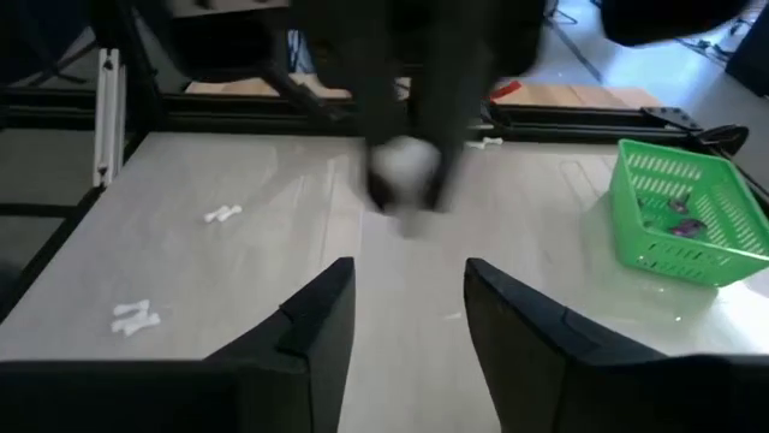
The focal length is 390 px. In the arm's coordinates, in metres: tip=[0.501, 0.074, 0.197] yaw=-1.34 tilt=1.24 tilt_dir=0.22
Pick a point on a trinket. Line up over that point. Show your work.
Trinket: at (403, 162)
Where the gripper would land: (419, 279)
Error right in the picture ≈ -0.008 m
Error up in the picture ≈ -0.011 m, ignoring height (the point only appears above the landing spot because of the viewpoint)
Picture right, in the arm's axes = (cos(yaw), sin(yaw)) = (cos(-1.34), sin(-1.34)) = (0.229, -0.973)
Picture up, in the arm's axes = (-sin(yaw), cos(yaw)) = (0.973, 0.229)
Move = error right × picture right + error up × picture up = -0.008 × (0.229, -0.973) + (-0.011) × (0.973, 0.229) = (-0.013, 0.005) m
New position = tip + move = (0.501, 0.074) + (-0.013, 0.005) = (0.488, 0.079) m
Length of the move = √((-0.013)² + 0.005²) = 0.014 m
Lined up before the move (within 0.02 m)? 0.014 < 0.02, so yes
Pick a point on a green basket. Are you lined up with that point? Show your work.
Green basket: at (679, 217)
Where the gripper would land: (419, 279)
Error right in the picture ≈ 0.318 m
Error up in the picture ≈ 0.247 m
Picture right, in the arm's axes = (cos(yaw), sin(yaw)) = (cos(-1.34), sin(-1.34)) = (0.229, -0.973)
Picture up, in the arm's axes = (-sin(yaw), cos(yaw)) = (0.973, 0.229)
Move = error right × picture right + error up × picture up = 0.318 × (0.229, -0.973) + 0.247 × (0.973, 0.229) = (0.313, -0.253) m
New position = tip + move = (0.501, 0.074) + (0.313, -0.253) = (0.814, -0.179) m
Length of the move = √(0.313² + (-0.253)²) = 0.402 m
Lined up (within 0.02 m)? 0.402 ≥ 0.02, so no
